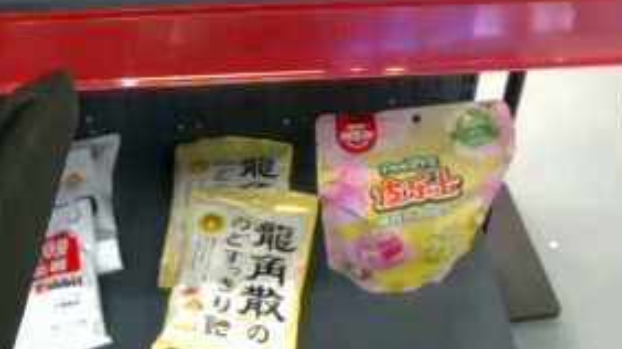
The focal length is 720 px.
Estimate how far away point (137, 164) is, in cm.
85.3
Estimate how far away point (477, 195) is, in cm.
69.2
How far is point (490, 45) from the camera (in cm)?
37.2
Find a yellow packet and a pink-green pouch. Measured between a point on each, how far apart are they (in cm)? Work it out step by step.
Yellow packet: pixel (237, 272), depth ≈ 73.1 cm
Pink-green pouch: pixel (420, 191), depth ≈ 67.6 cm
Gap in the image plane ≈ 19.7 cm
Depth gap = 73.1 - 67.6 = 5.5 cm
Total distance = sqrt(gap in the image plane^2 + depth gap^2) = sqrt(19.7^2 + 5.5^2) = 20.5 cm
